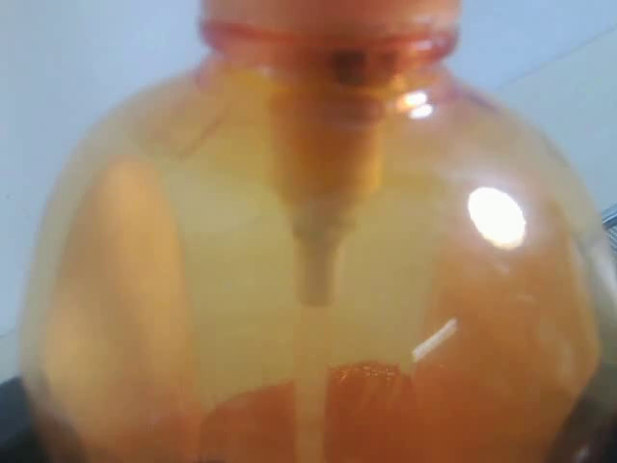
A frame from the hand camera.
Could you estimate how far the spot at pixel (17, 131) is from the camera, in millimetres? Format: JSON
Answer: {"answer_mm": 347}
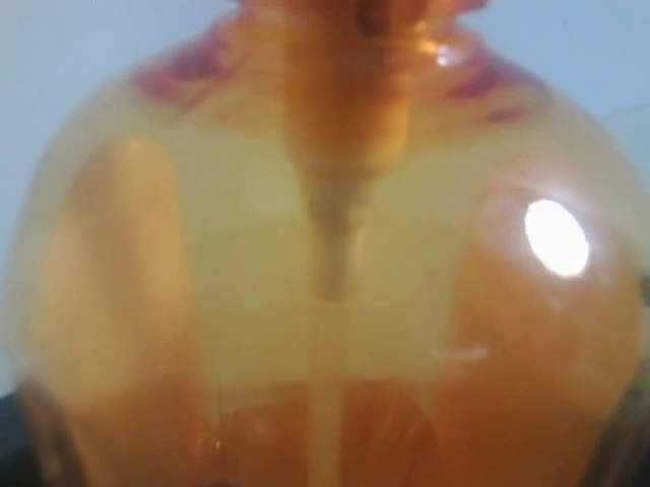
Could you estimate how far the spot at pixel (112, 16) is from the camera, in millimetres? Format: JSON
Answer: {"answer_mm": 362}
